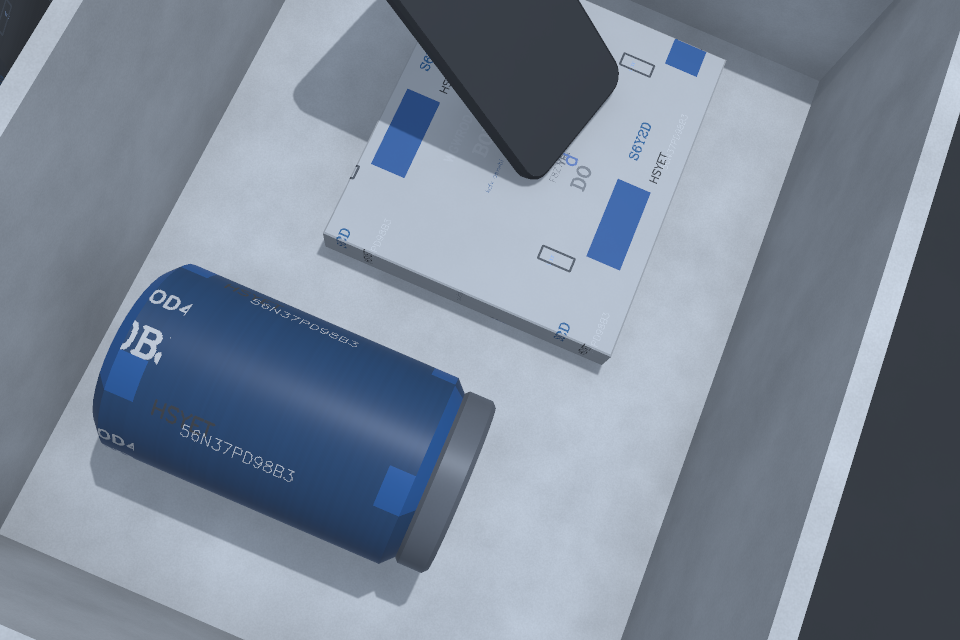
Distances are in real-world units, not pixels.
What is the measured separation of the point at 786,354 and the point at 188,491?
0.901 feet

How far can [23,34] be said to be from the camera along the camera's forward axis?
319mm

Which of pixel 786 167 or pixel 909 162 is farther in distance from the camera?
pixel 786 167

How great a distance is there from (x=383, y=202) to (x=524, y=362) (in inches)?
4.13

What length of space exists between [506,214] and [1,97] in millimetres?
233

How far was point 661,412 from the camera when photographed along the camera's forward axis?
1.562 feet

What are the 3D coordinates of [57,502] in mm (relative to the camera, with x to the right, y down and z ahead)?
(-194, 84, 440)

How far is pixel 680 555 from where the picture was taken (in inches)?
16.25

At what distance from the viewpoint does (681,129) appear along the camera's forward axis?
0.489 meters

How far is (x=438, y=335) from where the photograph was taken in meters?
0.475

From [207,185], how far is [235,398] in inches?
5.99

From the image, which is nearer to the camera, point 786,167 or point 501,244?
point 501,244

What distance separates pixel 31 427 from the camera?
1.383 ft

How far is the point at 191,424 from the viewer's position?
1.231 feet

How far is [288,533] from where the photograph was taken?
17.56 inches

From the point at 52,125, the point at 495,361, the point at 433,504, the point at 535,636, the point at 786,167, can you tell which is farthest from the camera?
the point at 786,167

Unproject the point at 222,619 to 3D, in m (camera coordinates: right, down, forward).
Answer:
(-0.117, 0.136, 0.435)
